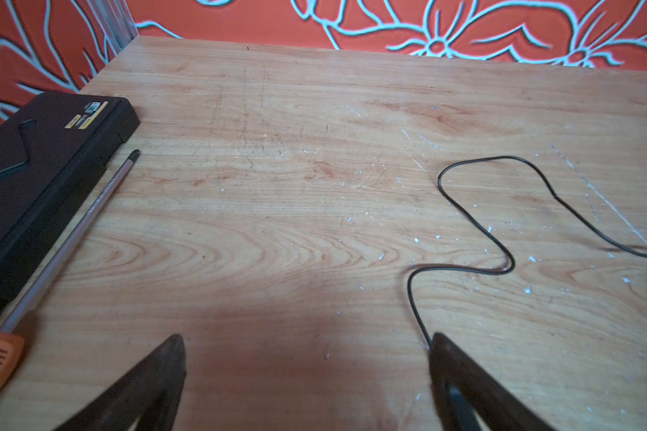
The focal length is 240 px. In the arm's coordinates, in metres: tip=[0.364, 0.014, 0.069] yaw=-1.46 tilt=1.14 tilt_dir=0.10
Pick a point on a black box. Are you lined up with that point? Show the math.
Black box: at (31, 168)
Going straight down, the gripper lands at: (303, 366)
Gap right in the image ≈ -0.210 m
Gap up in the image ≈ 0.119 m
Image right, in the arm's axes = (cos(yaw), sin(yaw)) = (cos(-1.46), sin(-1.46)) = (0.111, -0.994)
Image up, in the arm's axes = (-sin(yaw), cos(yaw)) = (0.994, 0.111)
Move = gap right * image right + gap up * image up = -0.210 * (0.111, -0.994) + 0.119 * (0.994, 0.111) = (0.095, 0.222) m
New position = tip + move = (0.364, 0.014) + (0.095, 0.222) = (0.459, 0.236) m
Length of the move = sqrt(0.095^2 + 0.222^2) = 0.241 m
Lined up (within 0.02 m)? 0.241 >= 0.02, so no
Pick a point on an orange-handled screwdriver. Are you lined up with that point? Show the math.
Orange-handled screwdriver: at (71, 241)
Going straight down, the gripper lands at: (303, 366)
Gap right in the image ≈ -0.166 m
Gap up in the image ≈ 0.071 m
Image right, in the arm's axes = (cos(yaw), sin(yaw)) = (cos(-1.46), sin(-1.46)) = (0.111, -0.994)
Image up, in the arm's axes = (-sin(yaw), cos(yaw)) = (0.994, 0.111)
Move = gap right * image right + gap up * image up = -0.166 * (0.111, -0.994) + 0.071 * (0.994, 0.111) = (0.052, 0.173) m
New position = tip + move = (0.364, 0.014) + (0.052, 0.173) = (0.416, 0.187) m
Length of the move = sqrt(0.052^2 + 0.173^2) = 0.181 m
Lined up (within 0.02 m)? 0.181 >= 0.02, so no
